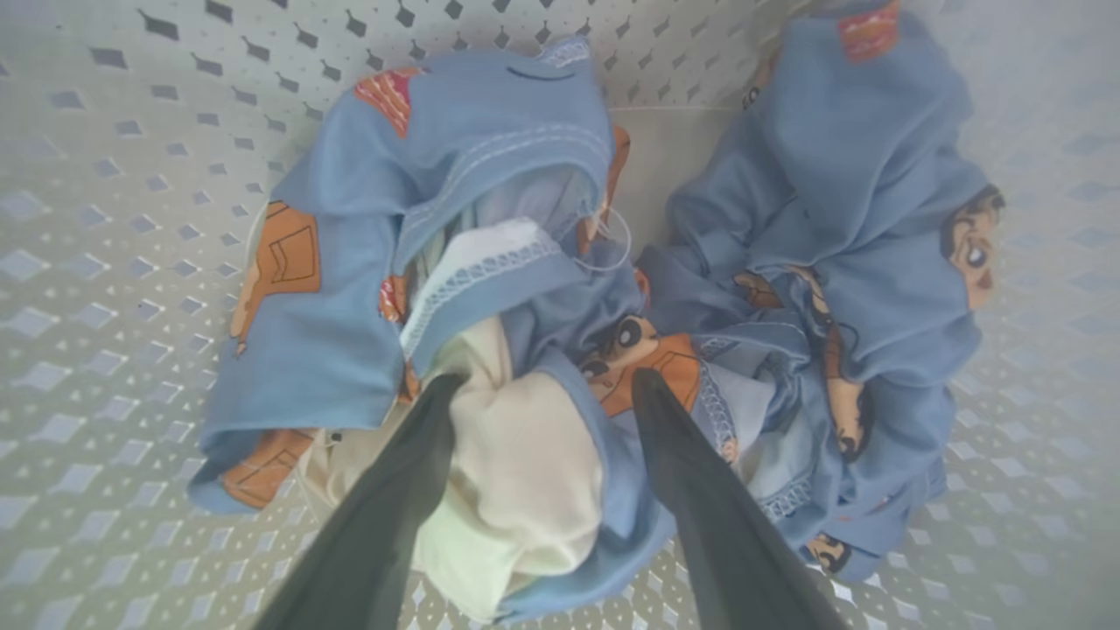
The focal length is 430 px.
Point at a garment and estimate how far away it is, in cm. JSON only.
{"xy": [822, 265], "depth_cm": 12.1}
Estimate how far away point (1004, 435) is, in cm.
14.1
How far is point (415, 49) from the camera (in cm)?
11.8
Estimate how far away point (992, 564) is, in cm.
13.2
